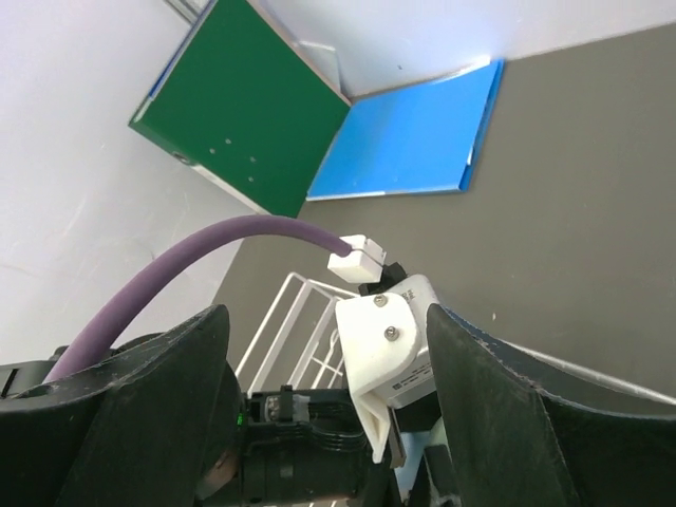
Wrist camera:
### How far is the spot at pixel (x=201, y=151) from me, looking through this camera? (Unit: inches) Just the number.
26.2

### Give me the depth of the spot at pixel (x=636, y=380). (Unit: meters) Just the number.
0.353

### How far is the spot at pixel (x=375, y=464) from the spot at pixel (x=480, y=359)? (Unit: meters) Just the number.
0.130

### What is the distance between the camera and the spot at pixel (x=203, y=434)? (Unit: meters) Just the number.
0.117

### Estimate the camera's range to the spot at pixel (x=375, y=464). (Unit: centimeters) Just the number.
20.1

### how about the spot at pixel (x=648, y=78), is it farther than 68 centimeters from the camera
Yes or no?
no

